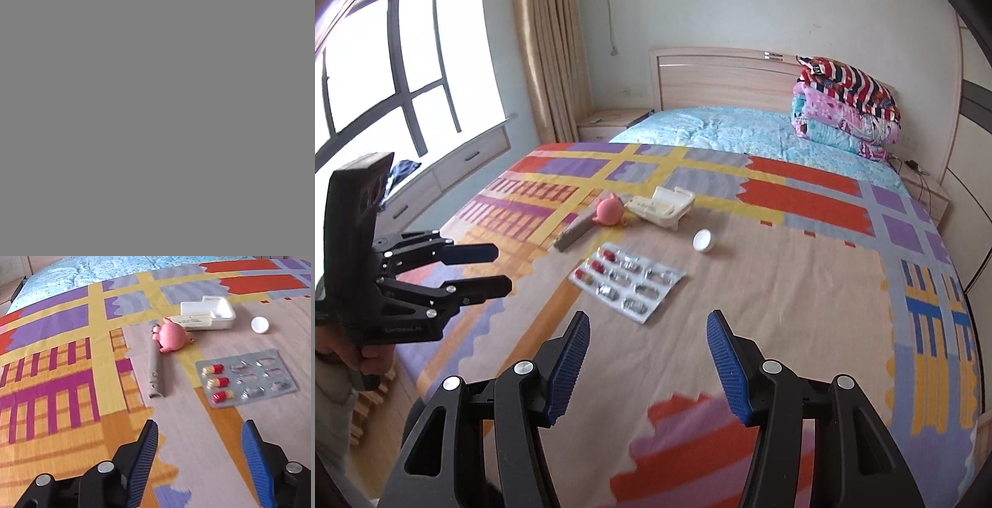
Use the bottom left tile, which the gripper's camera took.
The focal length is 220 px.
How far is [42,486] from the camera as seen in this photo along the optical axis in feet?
0.226

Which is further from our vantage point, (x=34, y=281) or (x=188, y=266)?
(x=34, y=281)

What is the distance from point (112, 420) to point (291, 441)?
0.153m

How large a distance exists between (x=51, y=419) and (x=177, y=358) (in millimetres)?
141

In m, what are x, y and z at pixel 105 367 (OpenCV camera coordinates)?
(-0.052, -0.015, 0.224)

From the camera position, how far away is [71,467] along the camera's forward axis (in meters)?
0.160

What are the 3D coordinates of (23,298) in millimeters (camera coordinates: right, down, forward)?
(-814, -467, 1068)

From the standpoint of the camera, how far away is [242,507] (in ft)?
0.419

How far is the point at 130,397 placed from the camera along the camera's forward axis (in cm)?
19.8

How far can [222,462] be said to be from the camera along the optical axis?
0.152m

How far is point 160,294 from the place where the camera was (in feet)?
1.010

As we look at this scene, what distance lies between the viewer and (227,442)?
0.161m

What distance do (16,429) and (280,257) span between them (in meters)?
2.241

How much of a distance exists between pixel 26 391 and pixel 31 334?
0.109 m

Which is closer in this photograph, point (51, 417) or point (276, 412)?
point (276, 412)

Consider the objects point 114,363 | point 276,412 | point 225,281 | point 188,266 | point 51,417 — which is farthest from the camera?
point 188,266

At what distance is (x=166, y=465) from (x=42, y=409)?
0.436ft

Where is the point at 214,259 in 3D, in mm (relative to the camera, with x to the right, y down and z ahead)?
(332, -748, 1138)

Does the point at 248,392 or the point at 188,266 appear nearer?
the point at 248,392

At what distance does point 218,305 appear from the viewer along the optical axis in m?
0.251

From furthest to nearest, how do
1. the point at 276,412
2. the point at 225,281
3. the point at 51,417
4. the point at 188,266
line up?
the point at 188,266
the point at 225,281
the point at 51,417
the point at 276,412

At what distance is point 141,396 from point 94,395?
4.6 centimetres

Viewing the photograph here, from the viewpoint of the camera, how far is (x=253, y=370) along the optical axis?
0.666 feet
